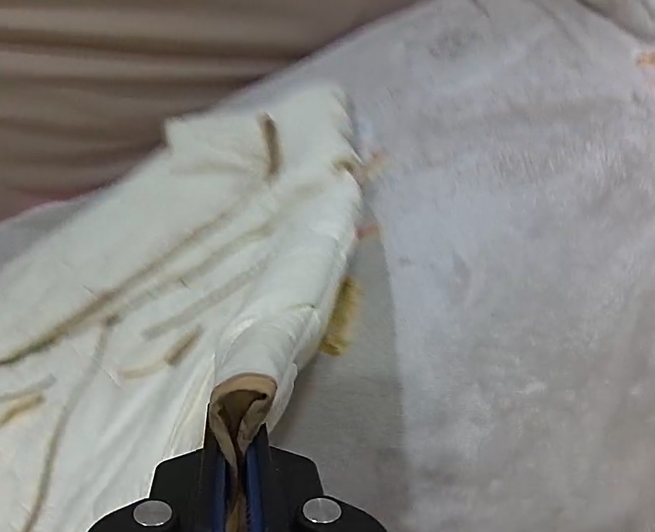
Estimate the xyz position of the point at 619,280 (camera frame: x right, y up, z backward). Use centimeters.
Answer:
(15.5, -0.4, -21.8)

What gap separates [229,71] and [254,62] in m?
0.038

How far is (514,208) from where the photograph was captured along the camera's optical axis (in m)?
0.302

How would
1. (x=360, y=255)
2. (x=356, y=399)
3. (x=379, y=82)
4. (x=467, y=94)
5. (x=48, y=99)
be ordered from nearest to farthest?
(x=356, y=399)
(x=360, y=255)
(x=467, y=94)
(x=379, y=82)
(x=48, y=99)

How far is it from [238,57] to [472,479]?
2.000 feet

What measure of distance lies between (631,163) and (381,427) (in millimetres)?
241

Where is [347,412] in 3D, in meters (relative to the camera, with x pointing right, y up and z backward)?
(0.012, -0.075, -0.242)

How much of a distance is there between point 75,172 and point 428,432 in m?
0.701

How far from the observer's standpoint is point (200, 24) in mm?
569

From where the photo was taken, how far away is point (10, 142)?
2.041ft

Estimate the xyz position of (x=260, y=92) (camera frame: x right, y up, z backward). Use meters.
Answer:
(-0.083, 0.234, -0.614)

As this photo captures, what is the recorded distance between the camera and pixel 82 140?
653mm

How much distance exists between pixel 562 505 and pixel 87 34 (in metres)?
0.687

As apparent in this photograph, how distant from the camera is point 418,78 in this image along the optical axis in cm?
47.9

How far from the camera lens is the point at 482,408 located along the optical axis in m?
0.210

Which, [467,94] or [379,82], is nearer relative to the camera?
[467,94]

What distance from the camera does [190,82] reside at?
24.81 inches

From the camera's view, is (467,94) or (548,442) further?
(467,94)

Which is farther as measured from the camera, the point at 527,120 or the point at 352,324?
the point at 527,120

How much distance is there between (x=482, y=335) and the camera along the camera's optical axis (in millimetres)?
240

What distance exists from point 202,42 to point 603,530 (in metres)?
0.659

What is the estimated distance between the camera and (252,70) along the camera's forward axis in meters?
0.641

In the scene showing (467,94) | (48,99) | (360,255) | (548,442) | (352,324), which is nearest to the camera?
(548,442)
